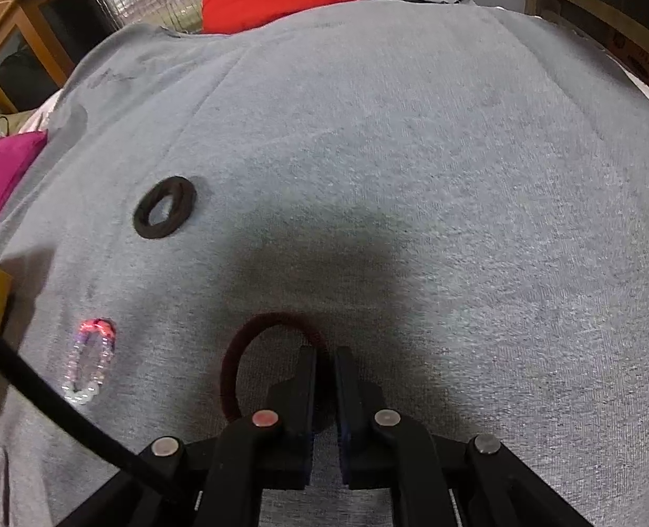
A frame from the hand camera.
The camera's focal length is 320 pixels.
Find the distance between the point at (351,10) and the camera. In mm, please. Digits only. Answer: 373
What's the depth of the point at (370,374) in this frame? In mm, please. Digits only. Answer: 120
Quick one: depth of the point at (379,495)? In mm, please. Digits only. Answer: 95
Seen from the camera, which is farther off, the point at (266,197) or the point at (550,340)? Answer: point at (266,197)
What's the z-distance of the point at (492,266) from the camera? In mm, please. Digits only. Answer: 131
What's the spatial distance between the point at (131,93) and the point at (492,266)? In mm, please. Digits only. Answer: 536
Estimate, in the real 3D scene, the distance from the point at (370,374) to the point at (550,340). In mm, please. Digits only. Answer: 78
